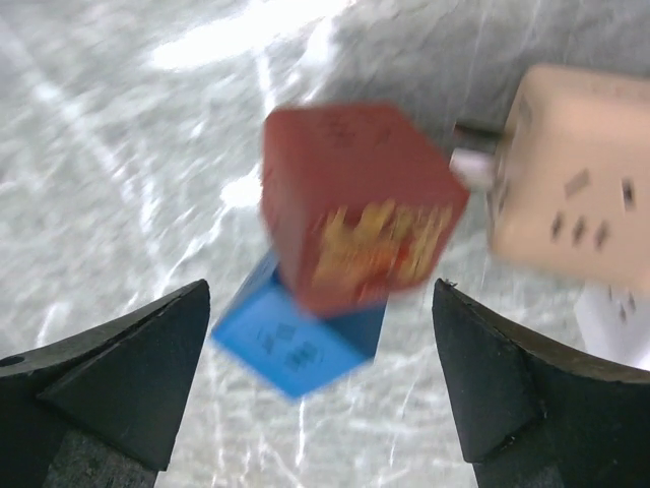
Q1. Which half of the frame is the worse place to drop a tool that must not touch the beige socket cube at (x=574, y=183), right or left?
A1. Right

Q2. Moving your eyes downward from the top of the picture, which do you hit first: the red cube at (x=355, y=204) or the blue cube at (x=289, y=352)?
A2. The red cube

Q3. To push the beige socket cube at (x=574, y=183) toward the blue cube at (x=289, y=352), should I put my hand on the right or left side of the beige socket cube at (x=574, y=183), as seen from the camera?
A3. Right

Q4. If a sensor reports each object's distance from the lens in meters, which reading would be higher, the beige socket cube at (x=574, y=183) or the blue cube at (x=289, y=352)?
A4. The blue cube

